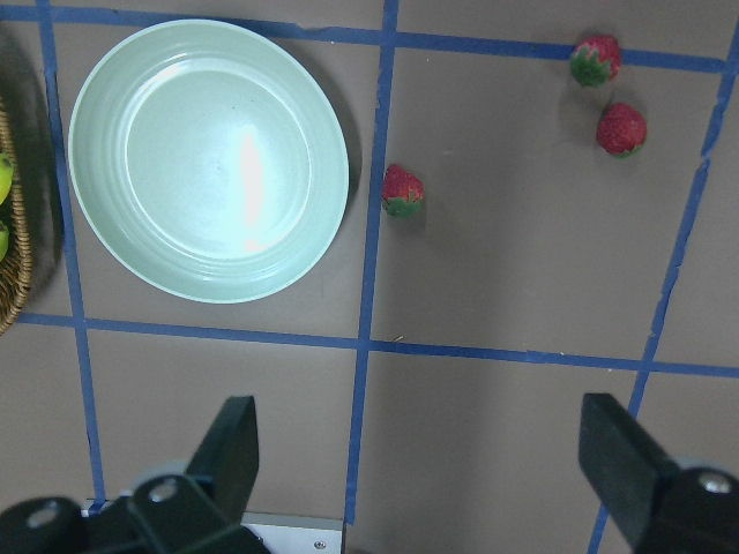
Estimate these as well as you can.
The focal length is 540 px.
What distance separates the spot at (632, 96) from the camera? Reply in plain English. The camera is 379 mm from the spot at (632, 96).
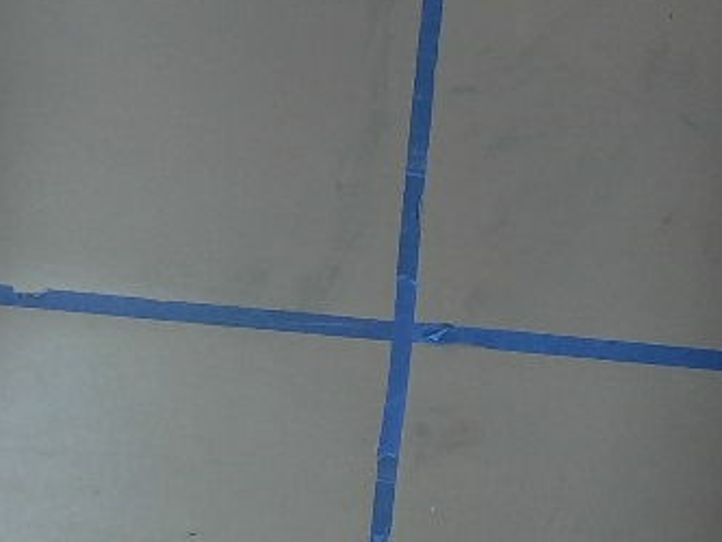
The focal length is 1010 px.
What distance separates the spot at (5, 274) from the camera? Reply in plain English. The camera is 481 mm from the spot at (5, 274).
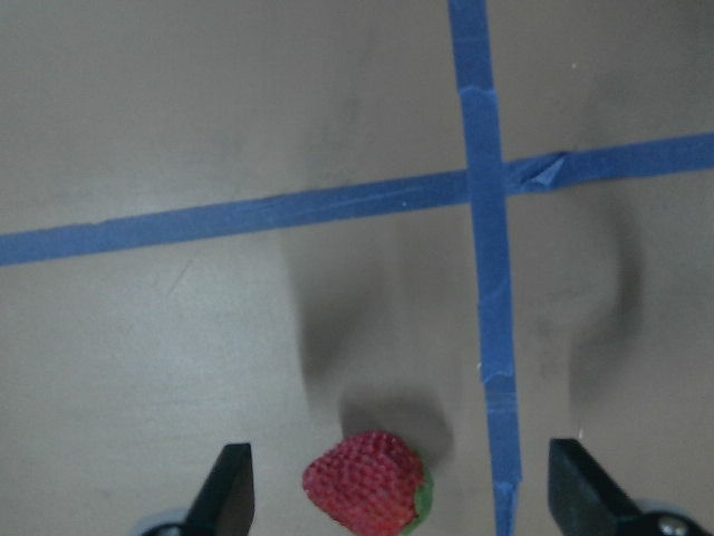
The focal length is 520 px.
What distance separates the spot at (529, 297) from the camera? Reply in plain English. The camera is 158 mm from the spot at (529, 297).
